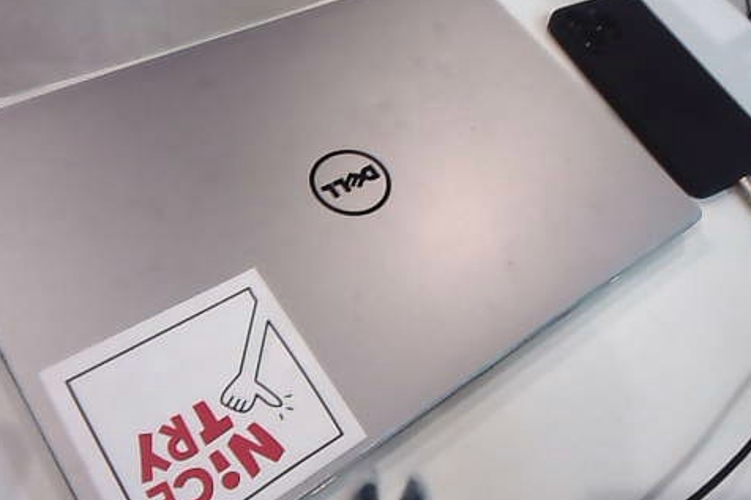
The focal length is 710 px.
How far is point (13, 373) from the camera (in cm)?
27.3
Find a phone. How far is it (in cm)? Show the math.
Pixel: (694, 130)
Opposite edges: (576, 3), (739, 177)
Apparent span = √((739 - 576)² + (177 - 3)²) = 238 px
Actual span ≈ 16.1 cm
Distance = focal length × actual span / apparent span = 710 × 16.1 / 238 = 48.0 cm
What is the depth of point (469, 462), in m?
0.310
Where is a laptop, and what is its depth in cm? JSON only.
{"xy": [243, 248], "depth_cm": 32.3}
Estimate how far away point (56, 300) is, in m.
0.291
